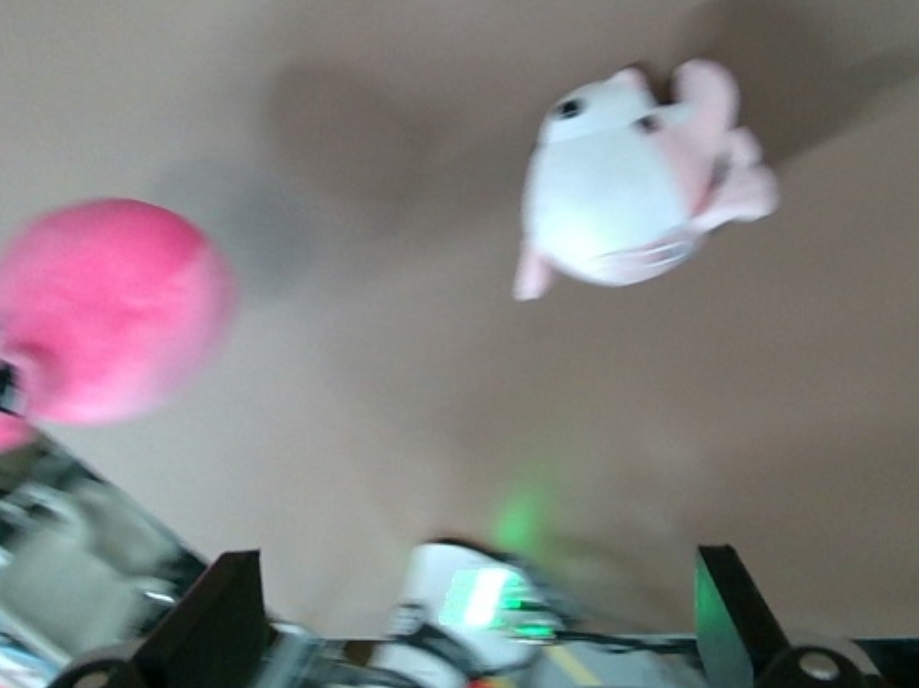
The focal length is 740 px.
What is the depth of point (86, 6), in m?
0.631
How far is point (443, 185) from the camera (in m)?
0.620
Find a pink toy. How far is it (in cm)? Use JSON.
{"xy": [635, 176], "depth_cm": 38.3}
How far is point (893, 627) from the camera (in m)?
0.796
